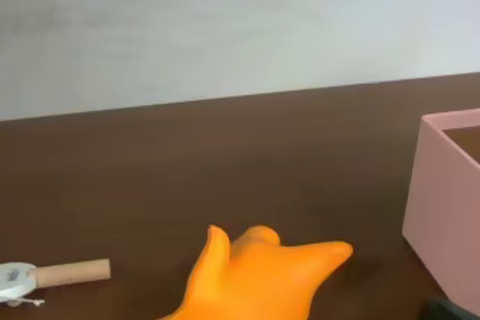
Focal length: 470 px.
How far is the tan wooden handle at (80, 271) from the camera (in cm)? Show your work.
Real size ~ 5.3 cm
Opposite edges: (35, 278), (110, 268)
Apparent size = sqrt((110 - 35)**2 + (278 - 268)**2) = 76 px
Distance from the camera = focal length * real size / apparent size = 470 * 5.3 / 76 = 32.8 cm
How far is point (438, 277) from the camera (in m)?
0.315
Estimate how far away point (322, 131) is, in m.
0.515
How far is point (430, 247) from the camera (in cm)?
32.2
